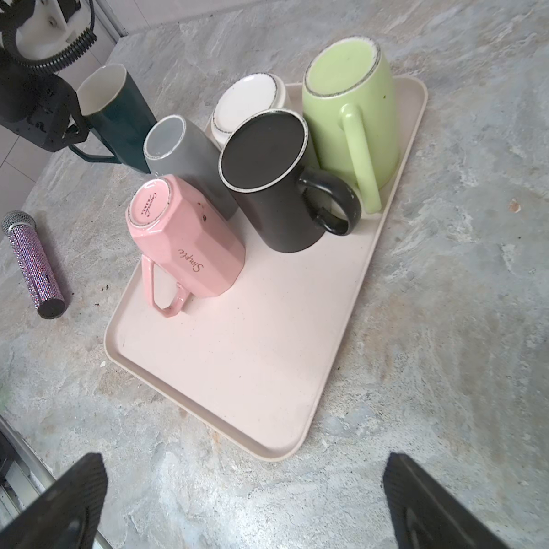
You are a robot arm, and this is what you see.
After a horizontal flip of this photo, the pink mug near x=183, y=235 would be on which side of the gripper: right or left? -> right
If the items were listed from top to bottom as they appear in the image, would the pink mug near x=183, y=235 come after the white mug near x=256, y=94? -> yes
In this photo, which way should my eyes move to go from the green mug near x=351, y=107 to the black mug near x=265, y=172, right or left? -> left
Which side of the pink mug near x=183, y=235 would I tap, right or left as seen in the image, to move it closer to the green mug near x=351, y=107? -> left
